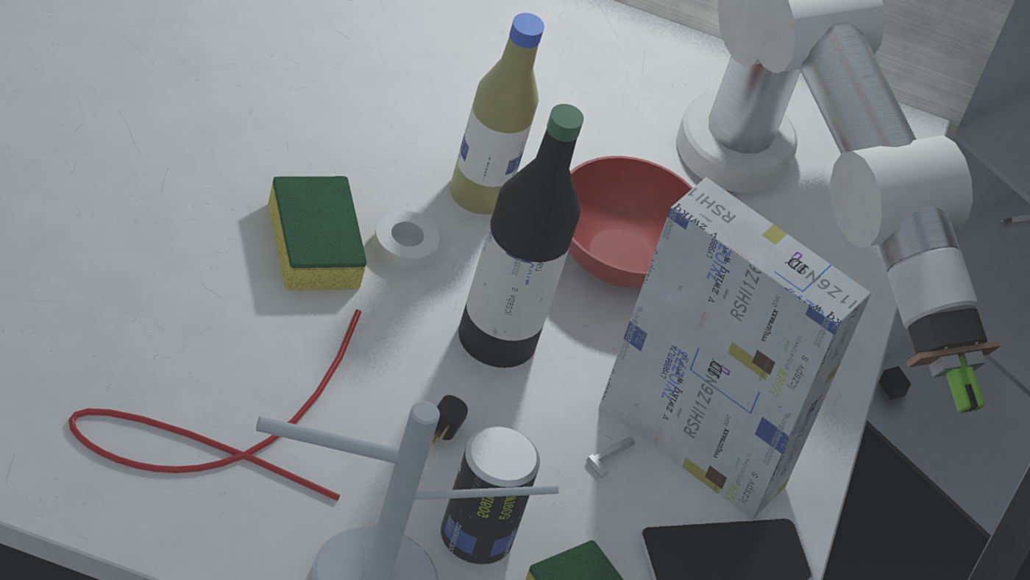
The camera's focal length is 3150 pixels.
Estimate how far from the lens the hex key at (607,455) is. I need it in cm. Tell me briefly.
Roughly 290 centimeters from the viewpoint.
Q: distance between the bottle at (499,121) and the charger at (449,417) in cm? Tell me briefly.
~31 centimeters
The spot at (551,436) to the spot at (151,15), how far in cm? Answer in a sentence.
I get 63 centimeters.
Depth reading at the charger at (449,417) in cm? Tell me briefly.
Roughly 286 centimeters from the viewpoint.
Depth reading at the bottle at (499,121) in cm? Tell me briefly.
Around 298 centimeters.
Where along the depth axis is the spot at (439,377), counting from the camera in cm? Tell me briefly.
About 293 centimeters from the camera.
